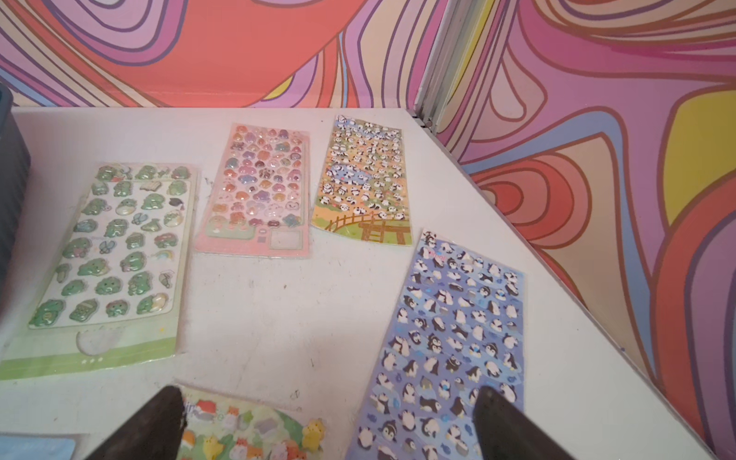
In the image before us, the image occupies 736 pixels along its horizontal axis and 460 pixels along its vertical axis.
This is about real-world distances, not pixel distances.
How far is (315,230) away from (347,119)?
21.8cm

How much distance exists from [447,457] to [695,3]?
0.35m

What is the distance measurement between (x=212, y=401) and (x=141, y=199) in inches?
7.45

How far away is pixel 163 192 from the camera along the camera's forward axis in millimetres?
273

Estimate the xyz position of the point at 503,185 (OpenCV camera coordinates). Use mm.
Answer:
(173, -54, 437)

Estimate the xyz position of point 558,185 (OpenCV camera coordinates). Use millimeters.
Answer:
(202, -45, 369)

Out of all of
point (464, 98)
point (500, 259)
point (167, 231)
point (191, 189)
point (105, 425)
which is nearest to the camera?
point (105, 425)

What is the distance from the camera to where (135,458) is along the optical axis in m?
0.06

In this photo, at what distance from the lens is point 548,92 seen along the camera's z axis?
36.9 centimetres

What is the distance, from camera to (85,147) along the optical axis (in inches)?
11.36

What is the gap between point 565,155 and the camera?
1.184ft

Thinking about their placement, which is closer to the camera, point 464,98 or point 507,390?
point 507,390

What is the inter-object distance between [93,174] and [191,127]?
0.12 metres

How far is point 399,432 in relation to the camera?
19.2 centimetres

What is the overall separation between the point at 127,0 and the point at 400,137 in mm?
366

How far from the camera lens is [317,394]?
193 mm

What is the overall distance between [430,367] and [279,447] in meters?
0.11

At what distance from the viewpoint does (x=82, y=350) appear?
6.74 inches

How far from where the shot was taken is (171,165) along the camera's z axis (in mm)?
300

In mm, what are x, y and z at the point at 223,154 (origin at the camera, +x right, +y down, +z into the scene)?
(-164, -79, 332)

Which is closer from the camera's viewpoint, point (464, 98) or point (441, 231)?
point (441, 231)

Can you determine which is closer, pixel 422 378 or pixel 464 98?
pixel 422 378

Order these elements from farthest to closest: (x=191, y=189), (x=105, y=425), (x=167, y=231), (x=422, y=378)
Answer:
(x=191, y=189) → (x=167, y=231) → (x=422, y=378) → (x=105, y=425)
